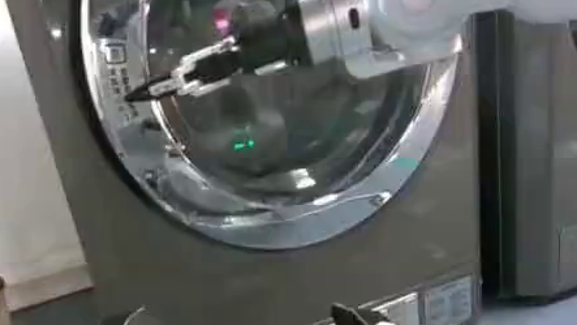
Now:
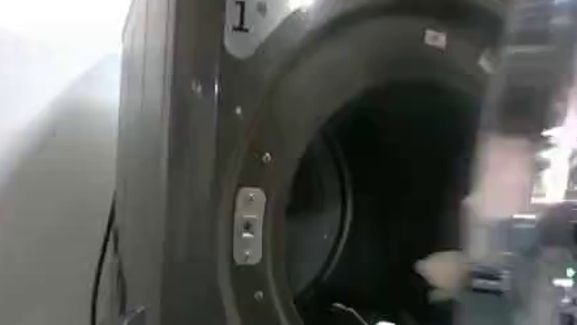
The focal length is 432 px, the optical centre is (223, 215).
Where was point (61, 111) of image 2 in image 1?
[2, 33]
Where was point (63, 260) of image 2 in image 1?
[51, 171]
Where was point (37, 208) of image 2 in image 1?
[12, 130]
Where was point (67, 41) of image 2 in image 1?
out of view
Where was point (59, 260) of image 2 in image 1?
[47, 172]
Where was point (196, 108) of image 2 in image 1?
[24, 0]
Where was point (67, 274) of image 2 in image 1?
[58, 182]
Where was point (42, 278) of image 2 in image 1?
[38, 191]
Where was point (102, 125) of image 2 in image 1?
hidden
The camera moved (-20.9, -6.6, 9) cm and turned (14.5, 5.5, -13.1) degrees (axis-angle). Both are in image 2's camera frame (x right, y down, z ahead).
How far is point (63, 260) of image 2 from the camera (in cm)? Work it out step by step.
In image 1: (51, 171)
Lens distortion: small
Without the rotation = (51, 171) rotated by (-14.5, -5.5, 13.1) degrees = (5, 236)
Shift in x = 5 - 63 = -58 px
Pixels from centre = 5 - 223 = -218 px
Depth = (focal length × move right - pixels from centre × move ahead) / shift = (432 × (-20.9) - (-218) × 9) / (-58) = (-9028.8 - (-1962)) / (-58) = -7066.8 / (-58) = 121.8 cm
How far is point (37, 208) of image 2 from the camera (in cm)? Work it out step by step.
In image 1: (12, 130)
Lens distortion: small
Without the rotation = (12, 130) rotated by (-14.5, -5.5, 13.1) degrees = (-21, 187)
Shift in x = -21 - 37 = -58 px
Pixels from centre = -21 - 223 = -244 px
Depth = (focal length × move right - pixels from centre × move ahead) / shift = (432 × (-20.9) - (-244) × 9) / (-58) = (-9028.8 - (-2196)) / (-58) = -6832.8 / (-58) = 117.8 cm
